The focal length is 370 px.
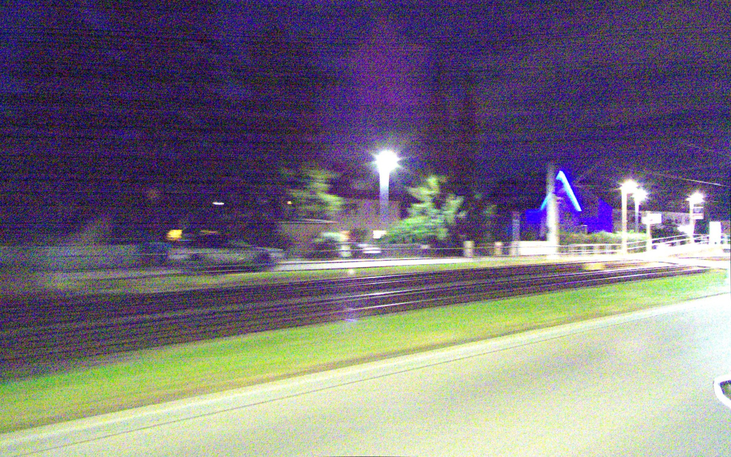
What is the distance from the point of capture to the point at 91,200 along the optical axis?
664 inches

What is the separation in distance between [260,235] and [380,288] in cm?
1184

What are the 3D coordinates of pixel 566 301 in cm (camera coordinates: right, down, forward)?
(396, 134, 747)

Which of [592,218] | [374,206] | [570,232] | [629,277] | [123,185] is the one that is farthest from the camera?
[592,218]

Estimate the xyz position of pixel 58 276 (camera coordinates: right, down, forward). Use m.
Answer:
(-9.67, 1.36, 11.71)

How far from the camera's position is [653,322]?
6048mm

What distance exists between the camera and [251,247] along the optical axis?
1510 cm

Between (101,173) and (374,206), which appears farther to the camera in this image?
(374,206)

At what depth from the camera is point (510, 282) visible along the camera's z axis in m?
12.2

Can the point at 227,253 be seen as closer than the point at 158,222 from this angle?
Yes

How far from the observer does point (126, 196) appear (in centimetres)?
1776

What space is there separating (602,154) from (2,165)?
27.9 m

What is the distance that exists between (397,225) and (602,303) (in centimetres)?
2120

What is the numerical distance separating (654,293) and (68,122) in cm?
2372

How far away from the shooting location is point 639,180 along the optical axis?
75943 millimetres

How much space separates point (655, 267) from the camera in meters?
15.1

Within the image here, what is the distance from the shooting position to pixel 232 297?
10001mm

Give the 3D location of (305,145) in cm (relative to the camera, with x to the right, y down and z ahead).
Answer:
(-383, -504, 2289)

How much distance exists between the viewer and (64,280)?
1126 cm

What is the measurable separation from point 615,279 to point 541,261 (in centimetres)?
800

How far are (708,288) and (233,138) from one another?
66.6ft

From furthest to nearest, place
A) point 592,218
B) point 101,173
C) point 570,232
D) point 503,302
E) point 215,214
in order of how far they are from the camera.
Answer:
point 592,218
point 570,232
point 215,214
point 101,173
point 503,302

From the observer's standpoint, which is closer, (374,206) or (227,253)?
(227,253)
